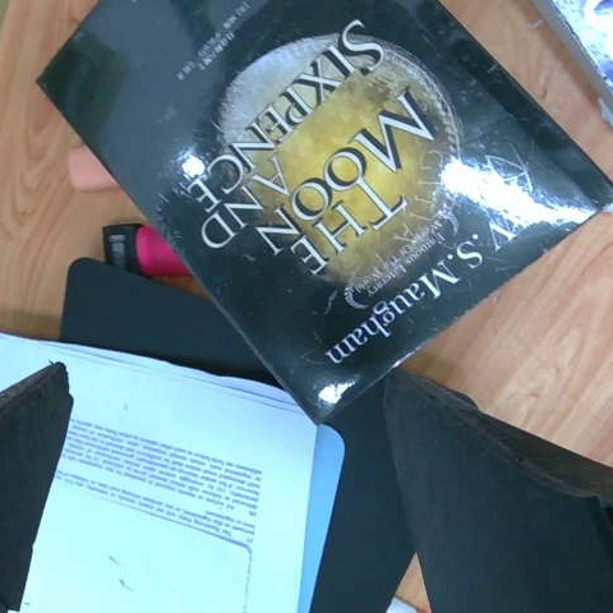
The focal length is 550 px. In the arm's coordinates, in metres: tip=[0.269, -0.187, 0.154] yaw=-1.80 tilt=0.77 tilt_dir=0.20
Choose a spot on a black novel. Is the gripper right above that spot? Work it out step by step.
Black novel: pixel (355, 178)
Where the gripper would land: (313, 309)
Offset right in the picture: about 0.014 m
Offset up in the picture: about 0.056 m
Picture right, in the arm's axes = (cos(yaw), sin(yaw)) = (cos(-1.80), sin(-1.80)) = (-0.227, -0.974)
Picture up, in the arm's axes = (-sin(yaw), cos(yaw)) = (0.974, -0.227)
Move = offset right * picture right + offset up * picture up = 0.014 * (-0.227, -0.974) + 0.056 * (0.974, -0.227) = (0.051, -0.026) m
New position = tip + move = (0.269, -0.187) + (0.051, -0.026) = (0.320, -0.213) m
Distance to move = sqrt(0.051^2 + (-0.026)^2) = 0.057 m
Lined up (within 0.02 m)? 0.057 >= 0.02, so no
